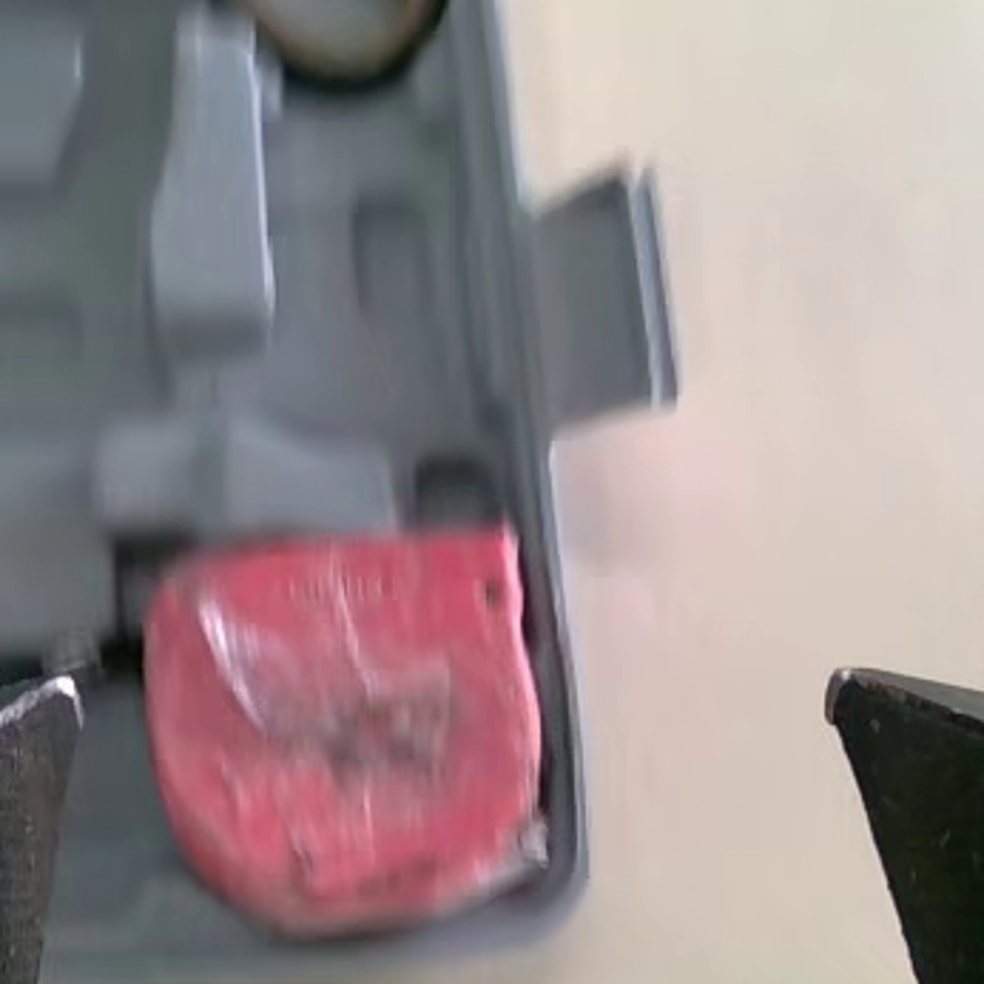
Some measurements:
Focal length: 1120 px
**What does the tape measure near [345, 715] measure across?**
About 5.7 centimetres

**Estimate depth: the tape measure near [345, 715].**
About 16.1 centimetres

